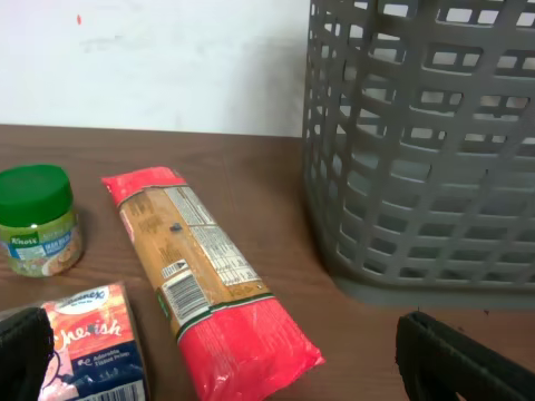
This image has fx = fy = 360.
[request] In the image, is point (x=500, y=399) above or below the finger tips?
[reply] below
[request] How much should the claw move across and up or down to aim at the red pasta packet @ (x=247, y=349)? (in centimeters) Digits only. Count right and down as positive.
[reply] [+1.6, +12.2]
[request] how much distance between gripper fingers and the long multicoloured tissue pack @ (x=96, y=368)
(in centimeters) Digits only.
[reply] 14.1
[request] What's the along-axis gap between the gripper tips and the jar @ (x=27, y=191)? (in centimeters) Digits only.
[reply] 19.4
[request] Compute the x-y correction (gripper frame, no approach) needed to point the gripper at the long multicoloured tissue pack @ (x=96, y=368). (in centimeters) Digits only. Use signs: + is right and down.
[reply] [-7.1, +10.0]
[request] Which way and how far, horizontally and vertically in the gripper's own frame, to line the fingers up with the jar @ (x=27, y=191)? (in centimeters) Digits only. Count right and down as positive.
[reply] [-15.9, +4.9]
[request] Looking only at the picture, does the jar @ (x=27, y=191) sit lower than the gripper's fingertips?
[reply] no
